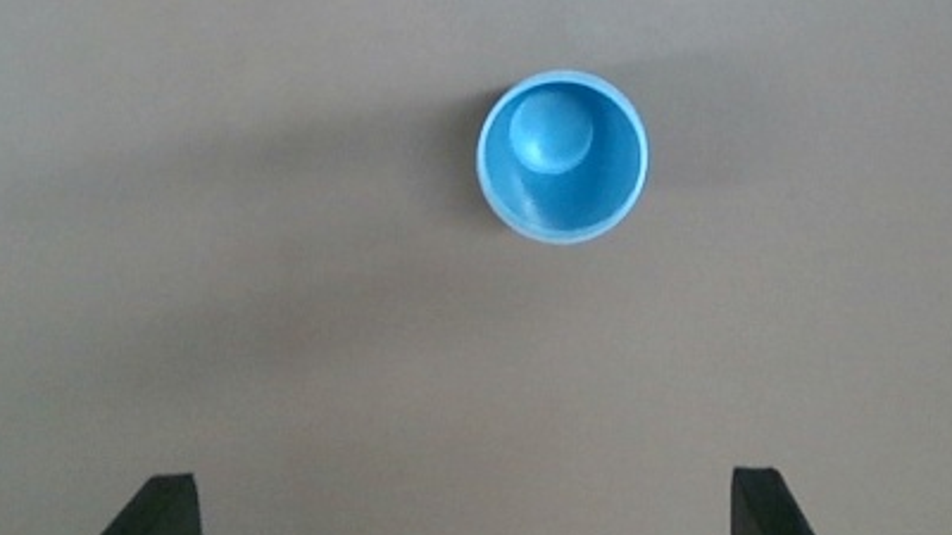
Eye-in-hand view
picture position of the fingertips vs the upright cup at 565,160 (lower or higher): Lower.
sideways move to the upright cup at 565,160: 3.6 centimeters right.
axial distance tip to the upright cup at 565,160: 36.1 centimeters.
